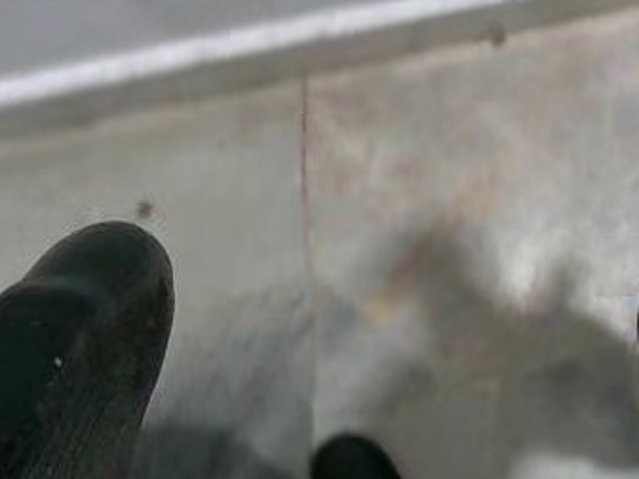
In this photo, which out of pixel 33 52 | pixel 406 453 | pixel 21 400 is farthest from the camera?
pixel 406 453

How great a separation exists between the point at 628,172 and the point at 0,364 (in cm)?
68.1

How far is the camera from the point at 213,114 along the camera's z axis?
2.202 ft

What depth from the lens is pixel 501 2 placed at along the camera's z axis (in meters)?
0.606

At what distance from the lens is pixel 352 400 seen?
650 mm

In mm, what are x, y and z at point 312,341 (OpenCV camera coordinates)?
(-5, 85, 655)

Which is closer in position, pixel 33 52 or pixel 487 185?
pixel 33 52

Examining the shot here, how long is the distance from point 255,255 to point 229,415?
133 mm

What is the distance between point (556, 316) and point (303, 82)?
0.299m

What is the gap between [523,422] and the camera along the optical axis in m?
0.648

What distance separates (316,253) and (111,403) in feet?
1.907

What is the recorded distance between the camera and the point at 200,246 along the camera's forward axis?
0.661m

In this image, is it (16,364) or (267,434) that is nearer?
(16,364)

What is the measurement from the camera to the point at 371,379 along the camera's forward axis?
2.138ft

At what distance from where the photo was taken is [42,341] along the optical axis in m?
0.070

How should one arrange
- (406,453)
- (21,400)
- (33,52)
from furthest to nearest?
(406,453) > (33,52) > (21,400)

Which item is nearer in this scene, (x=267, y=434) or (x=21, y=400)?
(x=21, y=400)

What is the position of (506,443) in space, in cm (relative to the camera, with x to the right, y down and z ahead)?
(15.7, 17.1, 64.6)

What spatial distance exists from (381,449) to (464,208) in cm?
21.6

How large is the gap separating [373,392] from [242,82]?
283mm

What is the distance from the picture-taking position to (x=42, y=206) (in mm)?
663

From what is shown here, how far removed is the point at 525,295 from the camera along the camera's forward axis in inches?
26.02

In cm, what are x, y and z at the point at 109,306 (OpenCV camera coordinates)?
(-2.1, 0.7, 8.0)
